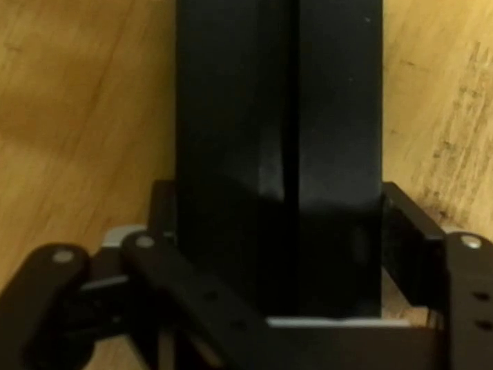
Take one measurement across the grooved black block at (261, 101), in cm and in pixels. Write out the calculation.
True span: about 5.9 cm
Opposite edges: (177, 101), (380, 101)
Span in pixels = 380 - 177 = 203 px
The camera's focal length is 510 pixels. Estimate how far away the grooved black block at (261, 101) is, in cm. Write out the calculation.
Depth = focal length * true span / span in pixels = 510 * 5.9 / 203 = 14.8 cm
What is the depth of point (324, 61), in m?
0.146
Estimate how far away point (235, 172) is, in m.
0.146
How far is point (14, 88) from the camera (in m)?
0.168
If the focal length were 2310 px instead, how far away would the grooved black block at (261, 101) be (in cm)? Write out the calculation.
Depth = focal length * true span / span in pixels = 2310 * 5.9 / 203 = 67.1 cm
